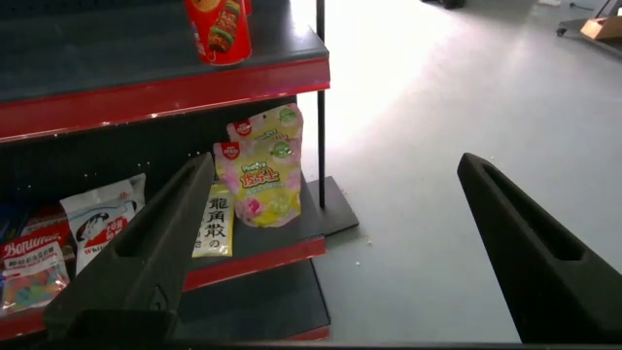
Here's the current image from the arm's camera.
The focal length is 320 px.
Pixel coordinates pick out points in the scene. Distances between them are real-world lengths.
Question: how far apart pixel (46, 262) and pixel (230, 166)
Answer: 40.6 cm.

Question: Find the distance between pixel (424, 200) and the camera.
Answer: 146.2 cm.

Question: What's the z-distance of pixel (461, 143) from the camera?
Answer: 174.9 cm.

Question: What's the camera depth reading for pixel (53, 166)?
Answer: 73.1 cm.

